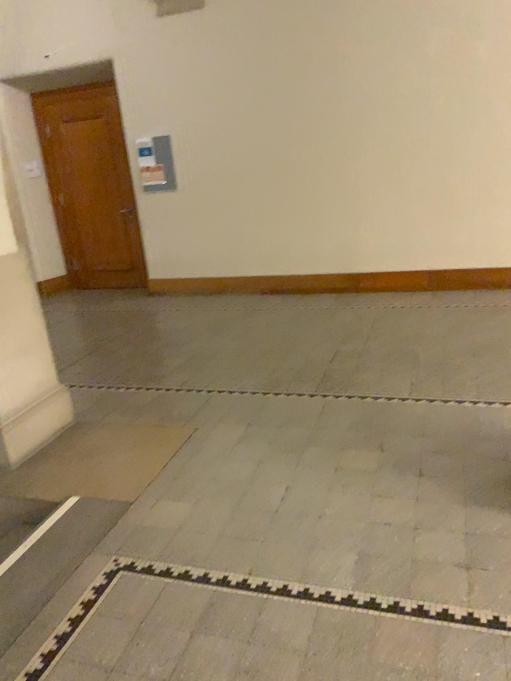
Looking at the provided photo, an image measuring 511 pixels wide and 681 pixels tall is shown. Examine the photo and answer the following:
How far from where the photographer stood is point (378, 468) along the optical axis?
2.81 m

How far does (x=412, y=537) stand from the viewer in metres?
2.30

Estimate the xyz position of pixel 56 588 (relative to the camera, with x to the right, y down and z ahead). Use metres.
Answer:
(-0.78, 1.00, 2.21)

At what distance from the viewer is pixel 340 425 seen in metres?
3.29

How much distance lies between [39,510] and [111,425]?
87 cm

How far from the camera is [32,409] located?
334 centimetres

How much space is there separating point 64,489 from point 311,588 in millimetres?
1455

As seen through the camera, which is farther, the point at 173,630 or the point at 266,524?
the point at 266,524

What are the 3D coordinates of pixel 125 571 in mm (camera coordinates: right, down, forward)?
(-518, 958, 2264)

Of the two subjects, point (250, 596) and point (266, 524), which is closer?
point (250, 596)

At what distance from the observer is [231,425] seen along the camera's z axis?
3432 mm

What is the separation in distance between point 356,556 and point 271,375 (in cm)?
199

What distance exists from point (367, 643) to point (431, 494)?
89cm

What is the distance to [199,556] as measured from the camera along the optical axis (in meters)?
2.31

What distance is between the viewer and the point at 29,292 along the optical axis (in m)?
3.32

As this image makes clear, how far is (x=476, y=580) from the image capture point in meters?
2.04

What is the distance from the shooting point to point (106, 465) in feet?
10.2

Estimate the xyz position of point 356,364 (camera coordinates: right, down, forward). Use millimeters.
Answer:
(749, 230, 4133)

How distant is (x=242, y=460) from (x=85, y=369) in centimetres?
208

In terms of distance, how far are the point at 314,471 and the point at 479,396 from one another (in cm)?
127
